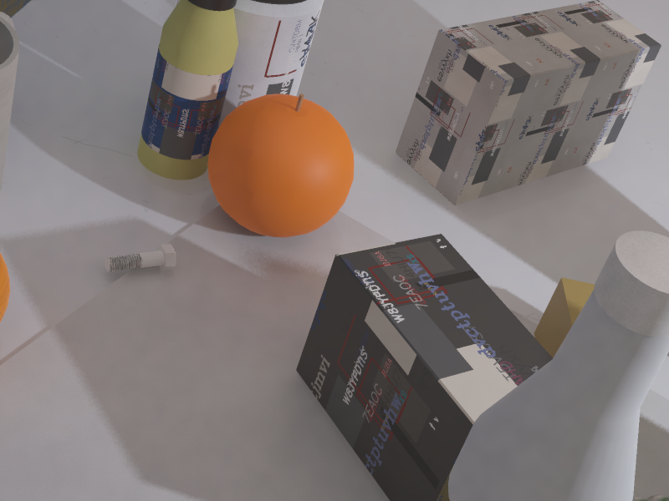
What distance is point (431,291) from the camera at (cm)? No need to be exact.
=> approx. 59 centimetres
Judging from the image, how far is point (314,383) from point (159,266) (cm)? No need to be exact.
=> approx. 11 centimetres
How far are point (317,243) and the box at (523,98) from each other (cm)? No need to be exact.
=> approx. 16 centimetres
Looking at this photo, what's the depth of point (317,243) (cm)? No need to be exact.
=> approx. 73 centimetres
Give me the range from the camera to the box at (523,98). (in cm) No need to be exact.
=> approx. 77 centimetres
